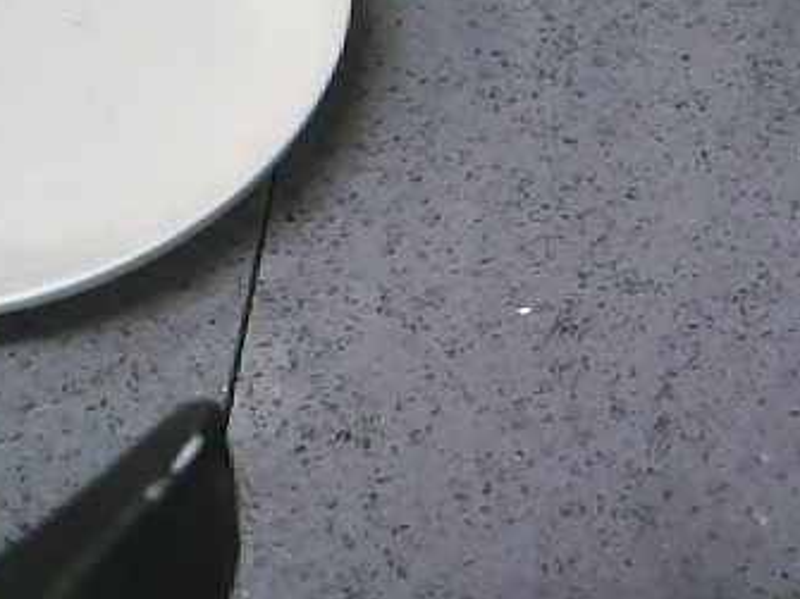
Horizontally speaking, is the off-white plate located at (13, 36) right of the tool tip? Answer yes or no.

no

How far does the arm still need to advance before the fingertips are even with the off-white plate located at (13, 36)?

approx. 9.7 inches

